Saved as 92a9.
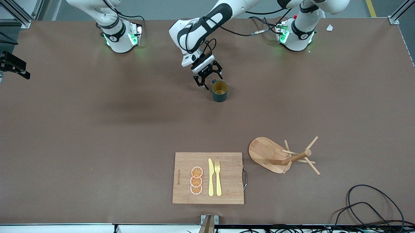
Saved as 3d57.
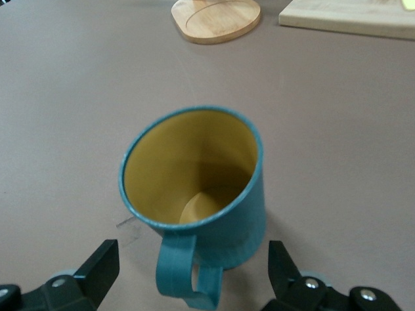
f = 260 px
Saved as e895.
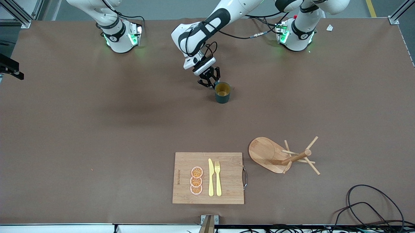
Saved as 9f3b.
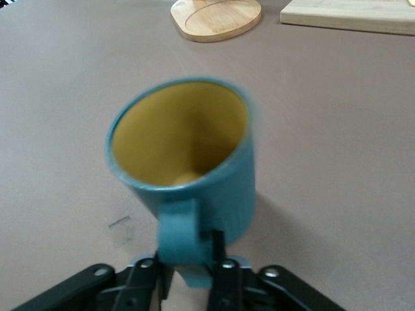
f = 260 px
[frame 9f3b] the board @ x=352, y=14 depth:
328 millimetres.
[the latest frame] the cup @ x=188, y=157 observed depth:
195 millimetres.
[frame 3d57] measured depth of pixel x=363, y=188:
208 millimetres.
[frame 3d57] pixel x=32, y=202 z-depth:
282 millimetres.
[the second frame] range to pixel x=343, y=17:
340 millimetres.
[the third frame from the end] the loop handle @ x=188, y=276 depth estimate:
118 millimetres.
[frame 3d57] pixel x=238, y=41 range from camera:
394 millimetres.
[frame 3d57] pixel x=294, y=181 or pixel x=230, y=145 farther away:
Pixel x=294, y=181.
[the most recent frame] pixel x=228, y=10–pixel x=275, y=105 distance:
258 millimetres.
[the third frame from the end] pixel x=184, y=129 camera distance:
177 millimetres.
